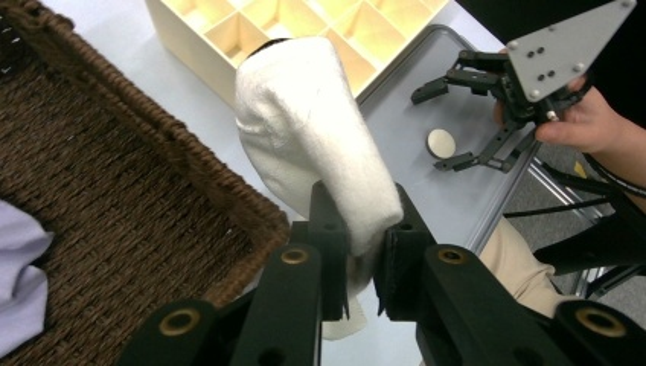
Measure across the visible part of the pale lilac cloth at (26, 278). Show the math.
Physical size ≈ 8.2 cm
Edges: (26, 214), (26, 339)
Apparent size = 339 - 214 = 125 px
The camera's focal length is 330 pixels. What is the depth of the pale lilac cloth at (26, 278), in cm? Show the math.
Depth = focal length · physical size / apparent size = 330 · 8.2 / 125 = 21.6 cm
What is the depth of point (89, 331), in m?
0.230
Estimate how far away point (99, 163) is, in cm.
26.3
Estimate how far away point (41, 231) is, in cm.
22.3
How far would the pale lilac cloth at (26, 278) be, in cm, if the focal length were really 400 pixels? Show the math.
Depth = focal length · physical size / apparent size = 400 · 8.2 / 125 = 26.2 cm
